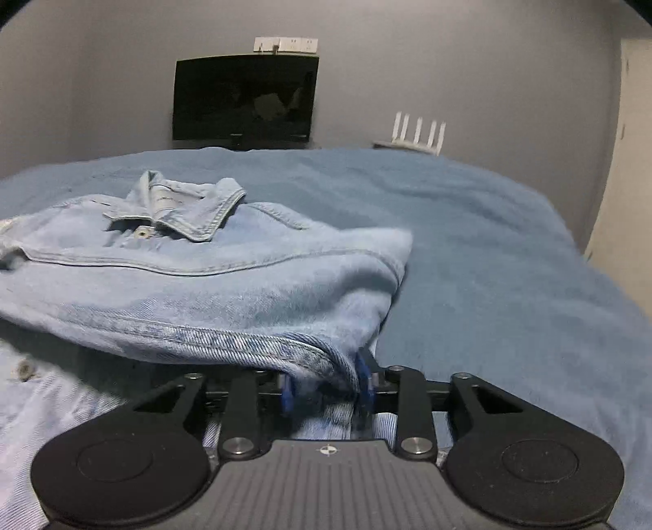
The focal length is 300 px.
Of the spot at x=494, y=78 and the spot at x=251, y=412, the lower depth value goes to the spot at x=251, y=412.
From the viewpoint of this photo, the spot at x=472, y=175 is 0.63 meters away.
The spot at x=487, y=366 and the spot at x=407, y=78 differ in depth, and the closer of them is the spot at x=487, y=366.
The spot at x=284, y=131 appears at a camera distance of 1.45 meters.
